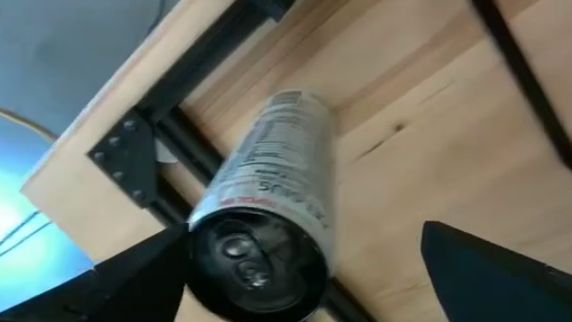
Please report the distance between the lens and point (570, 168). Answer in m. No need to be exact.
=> 0.25 m
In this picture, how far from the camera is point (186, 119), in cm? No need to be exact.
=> 27 cm
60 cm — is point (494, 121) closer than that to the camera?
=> yes
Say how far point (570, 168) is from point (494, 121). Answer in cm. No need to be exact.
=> 6 cm
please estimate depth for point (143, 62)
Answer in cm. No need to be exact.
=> 26 cm
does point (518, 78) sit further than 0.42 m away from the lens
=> no
